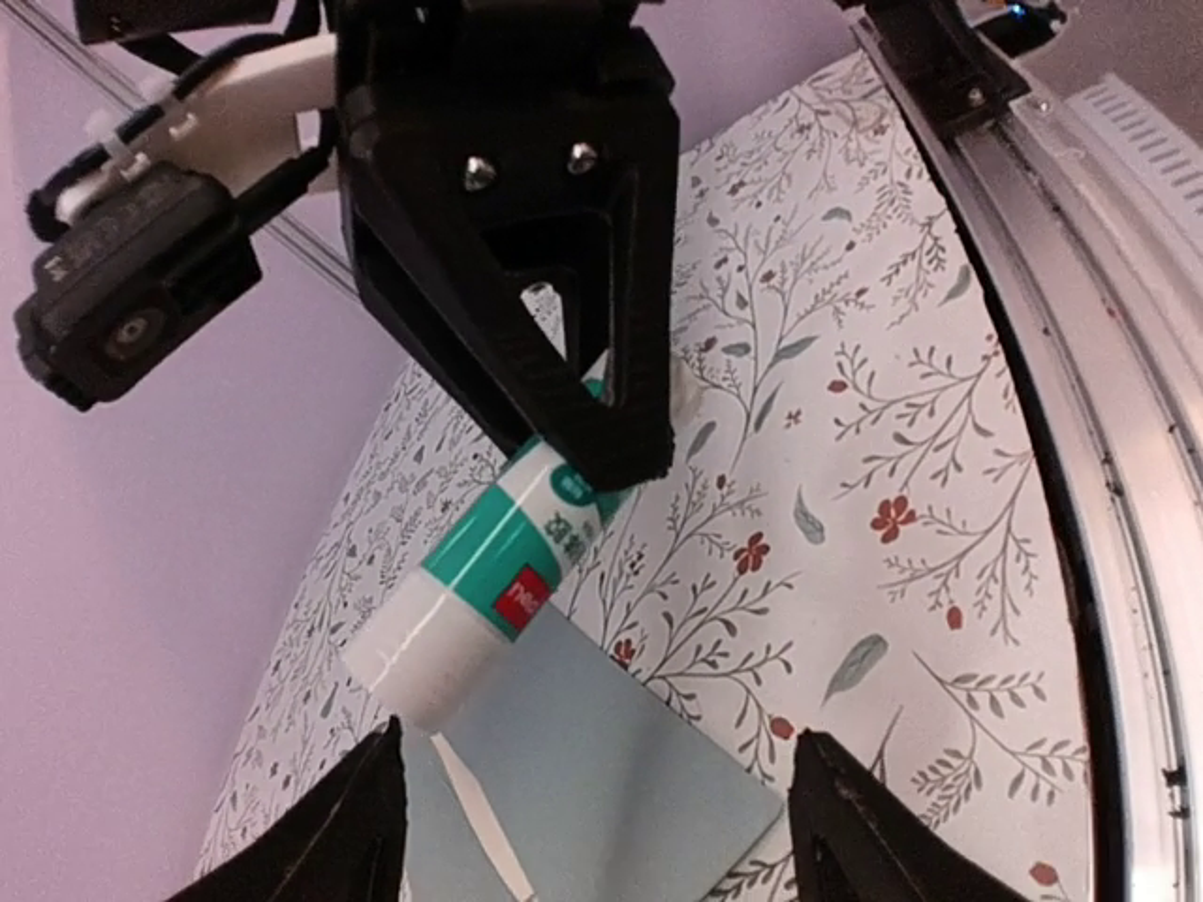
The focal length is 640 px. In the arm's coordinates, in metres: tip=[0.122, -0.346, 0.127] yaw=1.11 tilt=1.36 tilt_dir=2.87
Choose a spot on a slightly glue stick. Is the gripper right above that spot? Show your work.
Slightly glue stick: pixel (461, 609)
Spot straight below the gripper: (864, 847)
Error right in the picture ≈ -0.011 m
Error up in the picture ≈ 0.024 m
Picture right, in the arm's axes = (cos(yaw), sin(yaw)) = (cos(1.11), sin(1.11)) = (0.445, 0.896)
Picture up, in the arm's axes = (-sin(yaw), cos(yaw)) = (-0.896, 0.445)
Move = error right × picture right + error up × picture up = -0.011 × (0.445, 0.896) + 0.024 × (-0.896, 0.445) = (-0.026, 0.001) m
Goal = tip + move = (0.122, -0.346) + (-0.026, 0.001) = (0.096, -0.345) m
Distance to move = √((-0.026)² + 0.001²) = 0.026 m
Lined up (within 0.02 m)? 0.026 ≥ 0.02, so no
